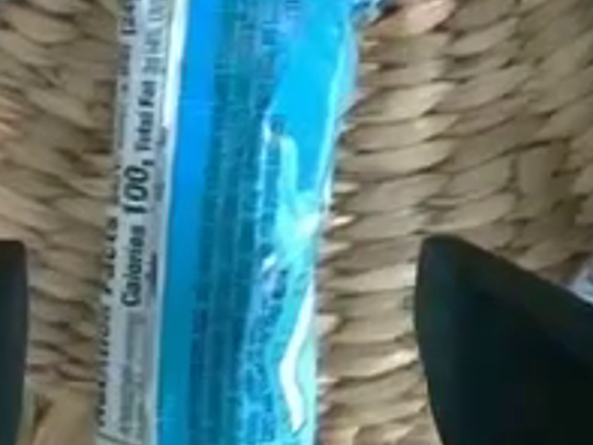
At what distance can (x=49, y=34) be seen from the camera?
14.0 cm

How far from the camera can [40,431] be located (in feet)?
0.516

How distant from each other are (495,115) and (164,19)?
0.180 feet

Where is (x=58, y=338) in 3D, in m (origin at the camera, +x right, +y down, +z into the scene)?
(-0.038, 0.018, 0.153)

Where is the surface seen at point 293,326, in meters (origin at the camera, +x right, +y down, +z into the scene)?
(-0.001, 0.013, 0.130)

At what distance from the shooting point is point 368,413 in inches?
6.23

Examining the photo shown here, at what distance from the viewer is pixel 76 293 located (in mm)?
151

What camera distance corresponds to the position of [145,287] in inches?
4.98

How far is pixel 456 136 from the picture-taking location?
14.8cm

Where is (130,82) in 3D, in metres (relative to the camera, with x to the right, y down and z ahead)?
(-0.021, -0.017, 0.120)

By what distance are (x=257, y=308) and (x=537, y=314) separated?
4.6 centimetres

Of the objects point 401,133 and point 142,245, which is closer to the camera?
point 142,245

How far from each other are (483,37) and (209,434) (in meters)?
0.067

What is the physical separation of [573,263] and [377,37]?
44mm

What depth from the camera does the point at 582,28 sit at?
14.5 centimetres

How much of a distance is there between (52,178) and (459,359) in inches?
2.87

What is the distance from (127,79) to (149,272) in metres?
0.025

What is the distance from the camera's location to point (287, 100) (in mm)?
120

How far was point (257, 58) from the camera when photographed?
11.8cm
